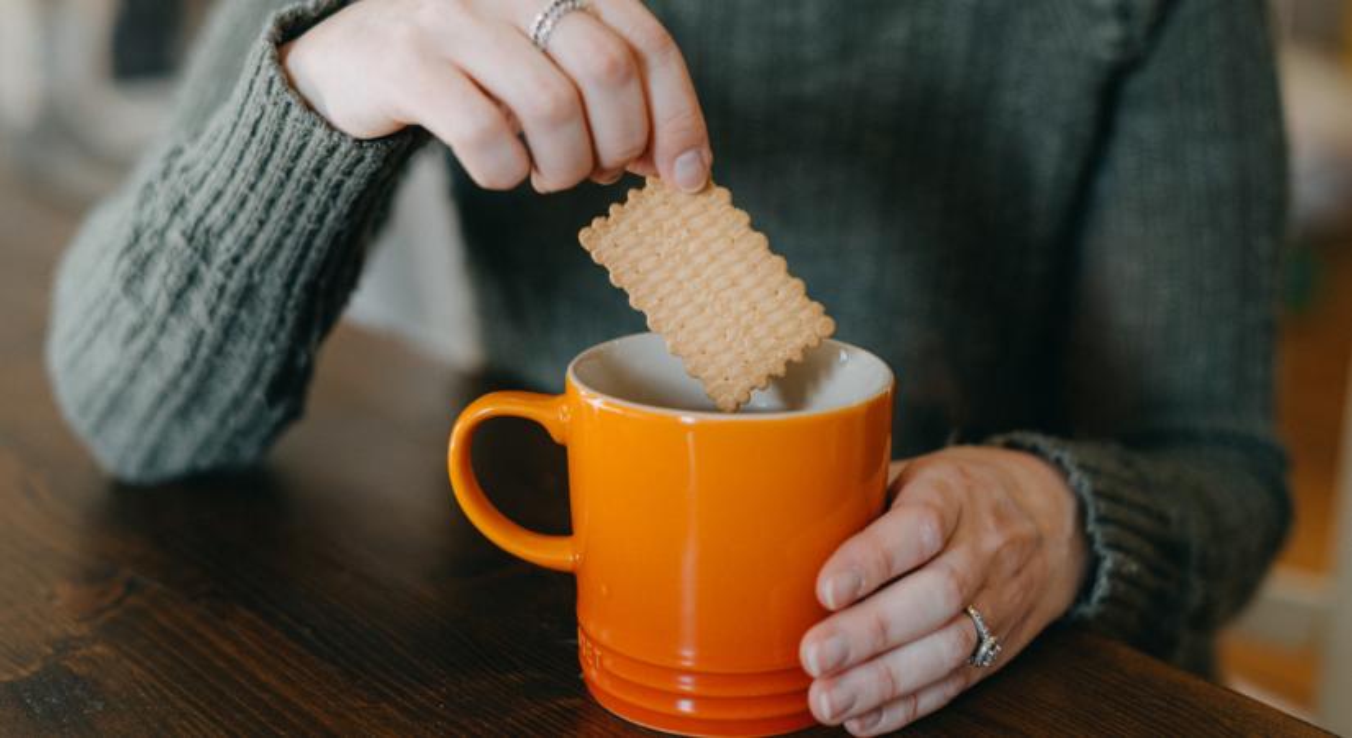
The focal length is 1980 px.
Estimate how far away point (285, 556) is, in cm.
63.7
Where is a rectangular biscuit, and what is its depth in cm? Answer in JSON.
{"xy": [708, 286], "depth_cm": 54.2}
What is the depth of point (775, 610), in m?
0.520
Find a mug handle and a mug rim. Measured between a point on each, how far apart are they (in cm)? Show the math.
Mug handle: pixel (476, 494), depth ≈ 56.0 cm
Mug rim: pixel (720, 414), depth ≈ 51.4 cm
Gap in the image plane ≈ 7.2 cm
Depth gap = 56.0 - 51.4 = 4.6 cm
Total distance = √(gap in the image plane² + depth gap²) = √(7.2² + 4.6²) = 8.5 cm
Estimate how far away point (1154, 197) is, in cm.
82.0
